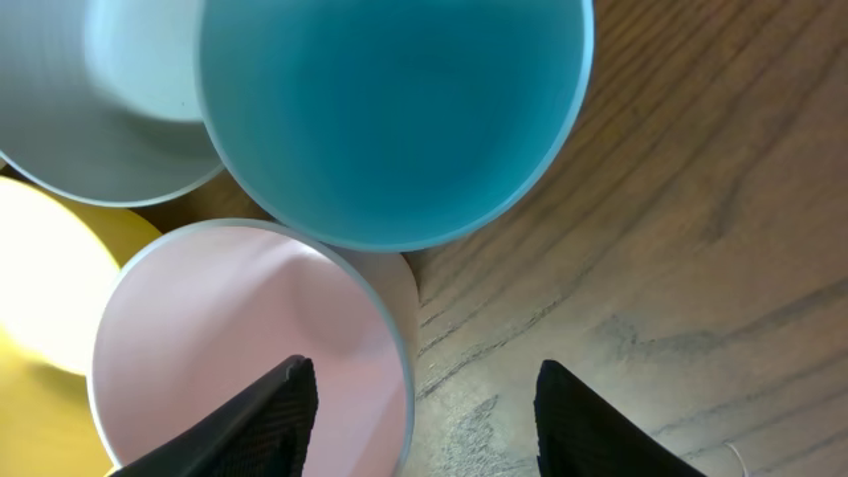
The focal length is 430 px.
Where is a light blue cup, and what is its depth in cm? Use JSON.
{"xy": [392, 105], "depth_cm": 16.1}
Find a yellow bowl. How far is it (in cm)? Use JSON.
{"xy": [69, 240], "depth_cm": 18.5}
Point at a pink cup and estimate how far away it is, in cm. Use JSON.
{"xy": [240, 296], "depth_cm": 14.2}
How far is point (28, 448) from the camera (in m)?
0.170
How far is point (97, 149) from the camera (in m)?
0.155
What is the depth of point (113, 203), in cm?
13.0
